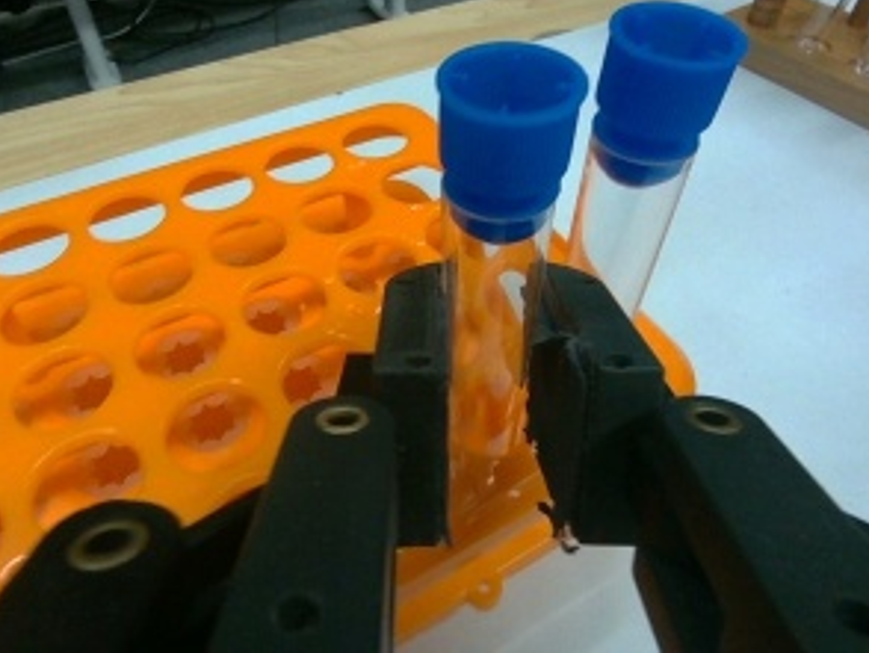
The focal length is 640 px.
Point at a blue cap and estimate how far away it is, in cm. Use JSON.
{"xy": [512, 84], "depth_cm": 6.2}
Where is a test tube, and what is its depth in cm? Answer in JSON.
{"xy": [675, 42], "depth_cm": 7.8}
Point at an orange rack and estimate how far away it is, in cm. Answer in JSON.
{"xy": [69, 356], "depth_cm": 12.7}
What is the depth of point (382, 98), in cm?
28.5
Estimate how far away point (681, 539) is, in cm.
6.6
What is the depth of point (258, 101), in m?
0.322
